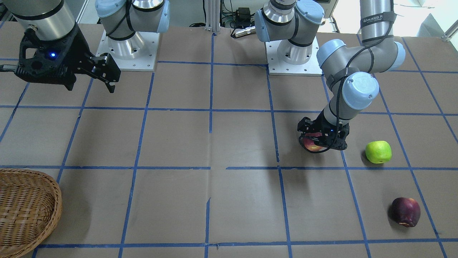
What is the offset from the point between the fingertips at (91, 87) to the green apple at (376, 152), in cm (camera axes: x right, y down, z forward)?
80.9, 16.9, 27.5
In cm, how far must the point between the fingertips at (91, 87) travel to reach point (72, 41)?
16.2
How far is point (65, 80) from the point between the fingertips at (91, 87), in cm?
17.3
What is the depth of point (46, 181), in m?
0.735
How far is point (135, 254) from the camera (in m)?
0.712
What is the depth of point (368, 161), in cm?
88.7
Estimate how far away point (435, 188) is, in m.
0.858
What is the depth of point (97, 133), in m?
0.899
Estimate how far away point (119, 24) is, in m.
0.929
